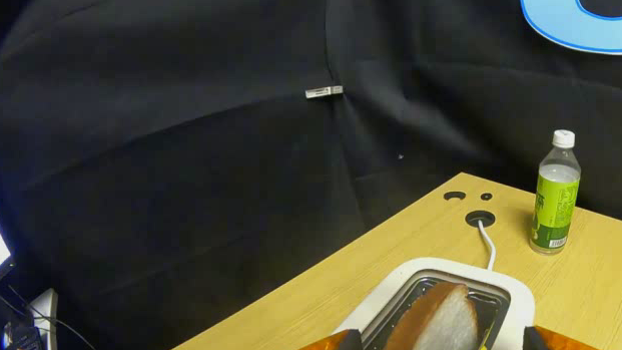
Tell me which of pixel column 559, row 192 and pixel column 548, row 81 sits nearer to the lens.
A. pixel column 548, row 81
B. pixel column 559, row 192

B.

I want to know how far the green label at column 556, row 196 is from pixel column 351, row 171.
A. 37.9 cm
B. 171.1 cm
C. 103.5 cm
D. 62.6 cm

D.

How far off is pixel column 171, row 170 from whoever took this picture?
A. 151.3 cm
B. 70.3 cm

B.

Distance from camera: which is greater, the green label at column 556, row 196 or pixel column 351, row 171?
A. the green label at column 556, row 196
B. pixel column 351, row 171

B.

From the camera, how far is pixel column 551, row 60?
A. 44.5 cm
B. 129.2 cm
C. 75.8 cm

A.

